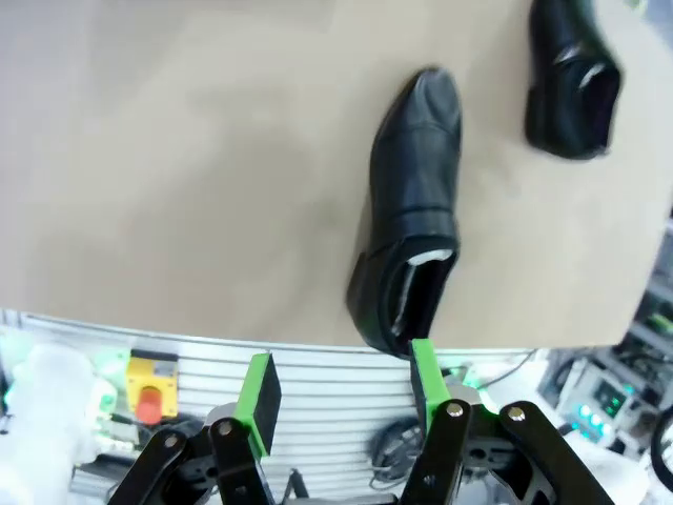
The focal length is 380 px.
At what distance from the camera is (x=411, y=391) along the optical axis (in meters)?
0.674

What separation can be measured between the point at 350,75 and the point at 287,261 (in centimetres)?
18.7

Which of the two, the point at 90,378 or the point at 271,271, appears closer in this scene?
the point at 271,271

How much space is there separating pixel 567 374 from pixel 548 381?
19.0 cm

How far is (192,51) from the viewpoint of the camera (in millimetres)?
278

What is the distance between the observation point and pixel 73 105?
259 millimetres

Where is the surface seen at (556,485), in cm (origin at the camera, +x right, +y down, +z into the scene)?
(4.9, 5.2, 6.7)

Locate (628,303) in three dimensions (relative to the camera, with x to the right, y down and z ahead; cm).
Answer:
(56.0, 8.7, 59.3)

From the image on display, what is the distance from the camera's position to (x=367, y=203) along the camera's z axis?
37.3 centimetres

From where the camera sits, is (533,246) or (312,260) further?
(533,246)

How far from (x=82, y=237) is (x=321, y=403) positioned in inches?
18.46

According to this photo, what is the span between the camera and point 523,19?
34.5cm

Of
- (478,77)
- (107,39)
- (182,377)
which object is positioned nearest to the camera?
(107,39)

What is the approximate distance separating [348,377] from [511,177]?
40.4 cm

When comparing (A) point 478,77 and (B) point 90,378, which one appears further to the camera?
(B) point 90,378

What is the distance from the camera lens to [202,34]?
0.275 metres

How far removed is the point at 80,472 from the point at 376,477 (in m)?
0.591

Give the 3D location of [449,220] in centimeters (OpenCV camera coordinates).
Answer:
(9.0, -3.2, 30.7)

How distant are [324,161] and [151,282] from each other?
20.1 centimetres

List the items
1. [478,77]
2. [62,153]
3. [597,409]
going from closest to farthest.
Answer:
[62,153] < [478,77] < [597,409]

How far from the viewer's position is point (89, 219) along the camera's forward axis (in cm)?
29.9

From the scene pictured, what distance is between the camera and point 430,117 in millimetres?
312

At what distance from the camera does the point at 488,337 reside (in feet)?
1.608
